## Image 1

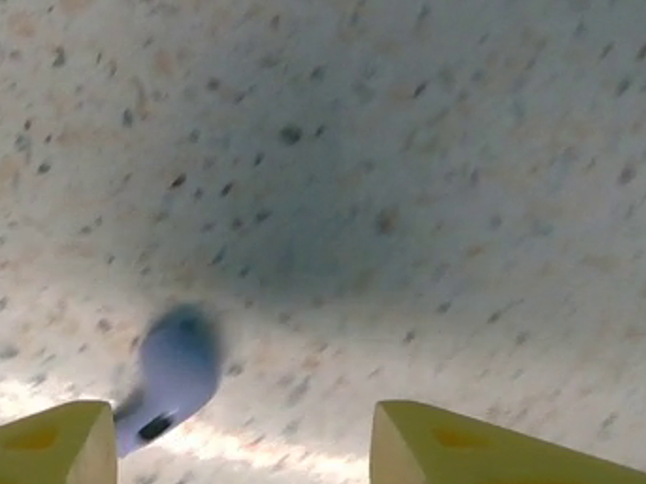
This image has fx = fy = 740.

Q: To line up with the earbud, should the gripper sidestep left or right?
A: Left.
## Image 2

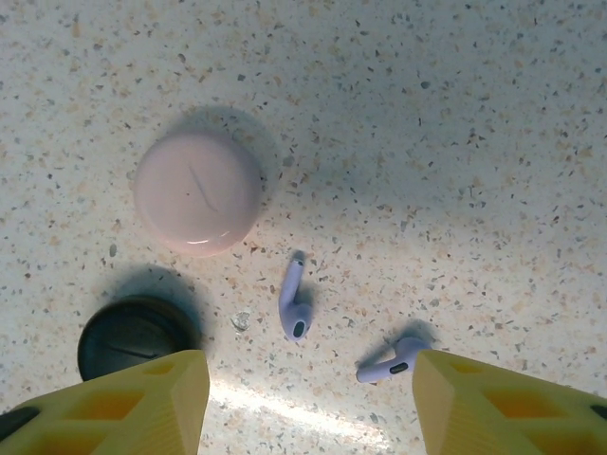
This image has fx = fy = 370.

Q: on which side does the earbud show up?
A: Right.
